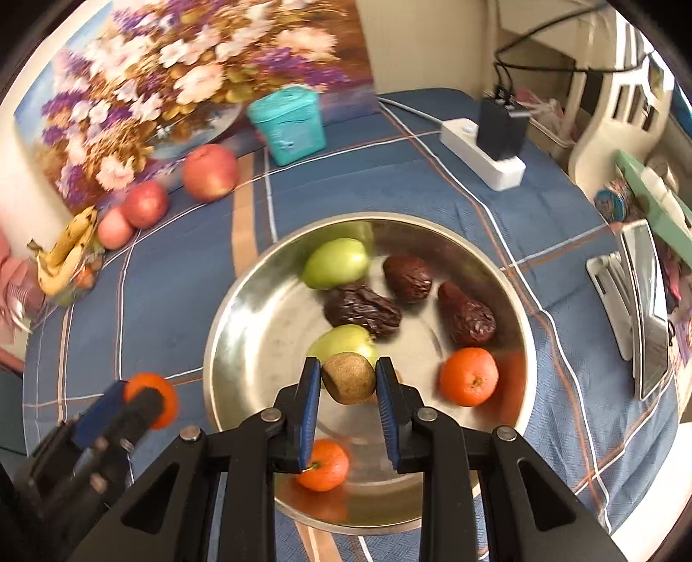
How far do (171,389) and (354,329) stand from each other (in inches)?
4.63

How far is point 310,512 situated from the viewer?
0.393ft

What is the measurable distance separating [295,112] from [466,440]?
0.319 m

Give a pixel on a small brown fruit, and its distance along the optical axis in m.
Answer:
(348, 377), 0.108 m

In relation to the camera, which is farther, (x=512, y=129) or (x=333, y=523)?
(x=512, y=129)

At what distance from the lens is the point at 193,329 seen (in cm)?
21.8

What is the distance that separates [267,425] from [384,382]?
0.047 m

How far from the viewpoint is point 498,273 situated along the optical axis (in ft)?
0.532

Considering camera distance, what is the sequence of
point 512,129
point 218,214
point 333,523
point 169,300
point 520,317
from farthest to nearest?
point 218,214
point 169,300
point 512,129
point 520,317
point 333,523

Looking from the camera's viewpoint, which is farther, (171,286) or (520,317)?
(171,286)

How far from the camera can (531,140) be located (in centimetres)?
27.0

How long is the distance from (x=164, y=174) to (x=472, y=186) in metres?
0.428

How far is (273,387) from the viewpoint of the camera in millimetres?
187

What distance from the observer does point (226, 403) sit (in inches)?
6.49

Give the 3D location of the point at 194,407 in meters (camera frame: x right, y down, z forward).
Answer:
(-0.129, 0.095, 0.187)

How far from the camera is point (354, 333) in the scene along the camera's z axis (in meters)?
0.158

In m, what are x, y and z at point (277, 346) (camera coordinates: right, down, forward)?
(-0.053, 0.039, 0.201)

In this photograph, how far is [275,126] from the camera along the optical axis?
0.246 meters
